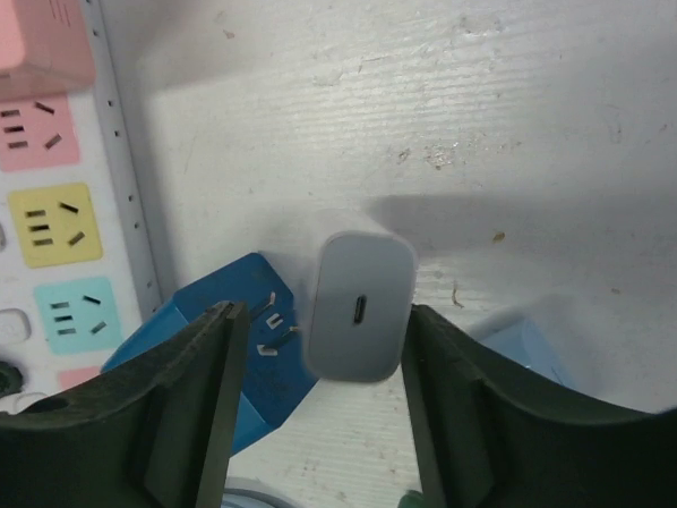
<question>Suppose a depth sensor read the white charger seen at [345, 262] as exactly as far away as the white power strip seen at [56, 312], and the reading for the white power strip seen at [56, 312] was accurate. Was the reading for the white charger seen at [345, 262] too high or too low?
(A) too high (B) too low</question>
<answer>(A) too high</answer>
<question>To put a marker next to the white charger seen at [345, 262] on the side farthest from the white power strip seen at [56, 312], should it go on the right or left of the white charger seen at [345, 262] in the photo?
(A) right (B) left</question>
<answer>(A) right</answer>
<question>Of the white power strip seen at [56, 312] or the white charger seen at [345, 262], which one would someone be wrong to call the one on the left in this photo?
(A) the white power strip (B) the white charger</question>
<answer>(B) the white charger</answer>
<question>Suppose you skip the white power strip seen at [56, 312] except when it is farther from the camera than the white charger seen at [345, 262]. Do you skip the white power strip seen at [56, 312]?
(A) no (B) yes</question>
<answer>(A) no</answer>
